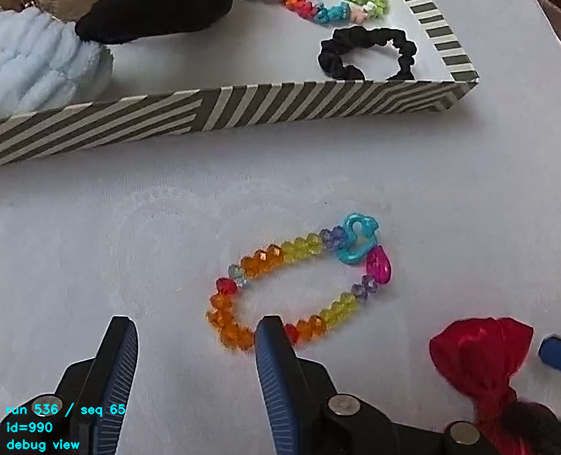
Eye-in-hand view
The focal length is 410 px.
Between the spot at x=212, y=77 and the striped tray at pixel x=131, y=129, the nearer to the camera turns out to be the striped tray at pixel x=131, y=129.
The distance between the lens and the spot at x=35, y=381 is 5.0 inches.
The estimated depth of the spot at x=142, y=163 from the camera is 6.6 inches.
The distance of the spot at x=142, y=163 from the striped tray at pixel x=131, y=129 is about 0.7 inches.
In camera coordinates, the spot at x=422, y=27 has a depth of 9.9 inches.
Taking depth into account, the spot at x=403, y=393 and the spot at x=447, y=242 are 3.5 inches apart.
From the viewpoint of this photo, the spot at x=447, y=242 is 8.7 inches away.
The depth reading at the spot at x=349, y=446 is 2.7 inches.
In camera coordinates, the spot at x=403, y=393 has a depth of 7.2 inches.
